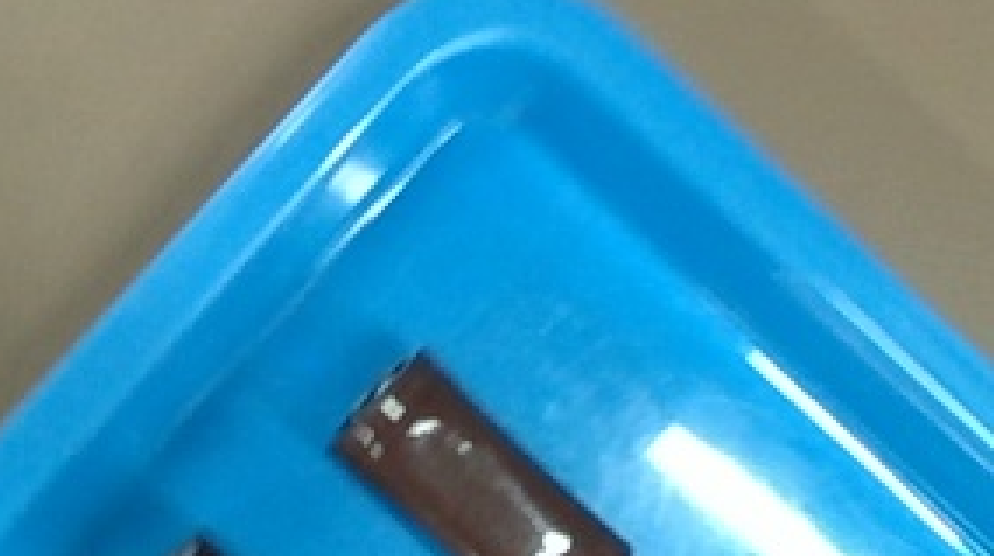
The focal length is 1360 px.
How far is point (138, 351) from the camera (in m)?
0.259
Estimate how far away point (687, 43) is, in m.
0.303
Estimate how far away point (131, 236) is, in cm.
29.2
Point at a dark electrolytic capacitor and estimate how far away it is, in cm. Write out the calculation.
Location: (421, 442)
Endpoints: (441, 548), (531, 455)
Apparent size = √((531 - 441)² + (548 - 455)²) = 129 px
Physical size ≈ 2.5 cm
Distance = focal length × physical size / apparent size = 1360 × 2.5 / 129 = 26.4 cm
